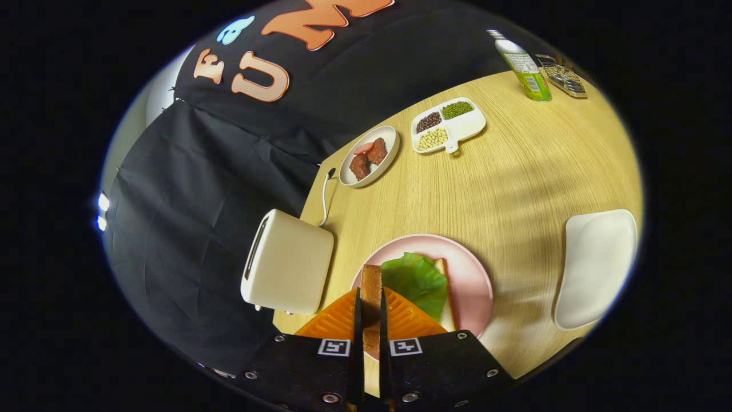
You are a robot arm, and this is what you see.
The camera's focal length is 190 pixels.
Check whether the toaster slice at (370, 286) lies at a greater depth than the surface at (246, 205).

Nope

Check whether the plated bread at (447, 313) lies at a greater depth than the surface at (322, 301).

Nope

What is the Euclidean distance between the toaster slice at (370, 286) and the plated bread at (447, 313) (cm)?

10.4 cm

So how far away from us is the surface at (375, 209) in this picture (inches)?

14.7 in

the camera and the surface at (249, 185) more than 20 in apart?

Yep

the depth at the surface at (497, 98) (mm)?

246 mm

